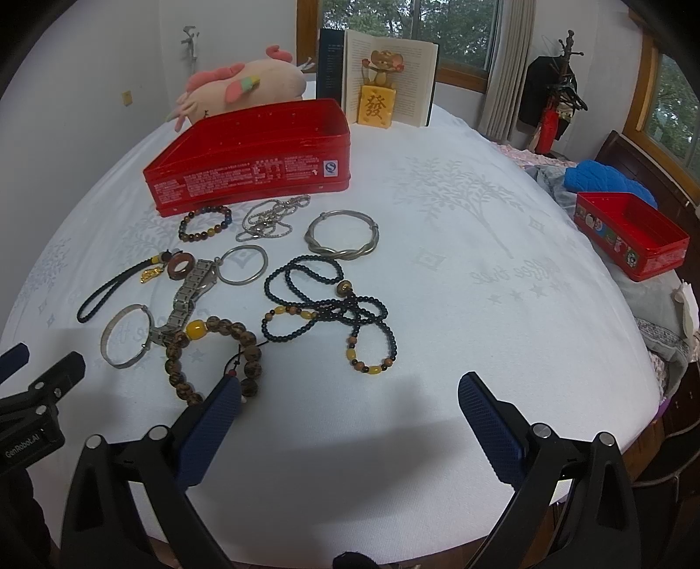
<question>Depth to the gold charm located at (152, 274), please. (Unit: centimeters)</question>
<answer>About 21.0 cm.</answer>
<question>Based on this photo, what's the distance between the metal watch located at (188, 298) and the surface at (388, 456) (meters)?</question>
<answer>About 0.183 m.</answer>
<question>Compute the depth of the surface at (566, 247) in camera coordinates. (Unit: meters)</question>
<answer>About 0.255 m.</answer>
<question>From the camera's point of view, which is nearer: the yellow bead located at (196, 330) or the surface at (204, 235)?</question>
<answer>The yellow bead located at (196, 330).</answer>
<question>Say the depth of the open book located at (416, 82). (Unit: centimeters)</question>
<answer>About 39.8 cm.</answer>
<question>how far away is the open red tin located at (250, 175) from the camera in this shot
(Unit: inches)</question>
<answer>About 10.0 in.</answer>
